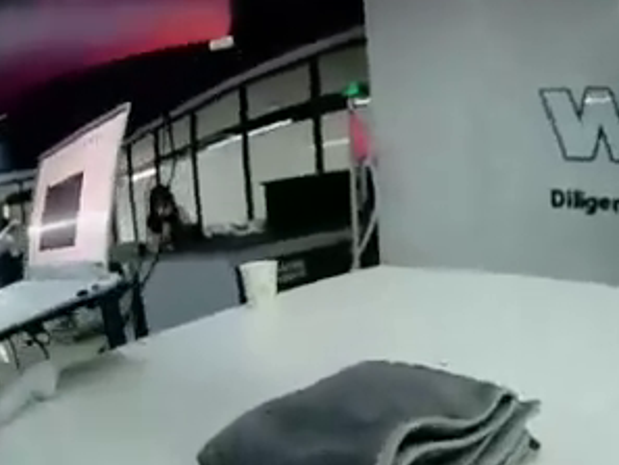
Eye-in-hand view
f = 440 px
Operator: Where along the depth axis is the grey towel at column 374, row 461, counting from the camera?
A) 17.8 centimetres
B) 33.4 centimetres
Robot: A
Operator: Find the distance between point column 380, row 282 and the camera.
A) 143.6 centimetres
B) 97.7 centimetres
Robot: B
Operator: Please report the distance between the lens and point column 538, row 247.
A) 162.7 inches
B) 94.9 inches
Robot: B
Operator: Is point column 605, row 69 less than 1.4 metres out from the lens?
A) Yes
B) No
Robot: B
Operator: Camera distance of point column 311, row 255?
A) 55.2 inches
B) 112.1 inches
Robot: B
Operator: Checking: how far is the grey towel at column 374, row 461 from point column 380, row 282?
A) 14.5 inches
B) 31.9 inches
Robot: B
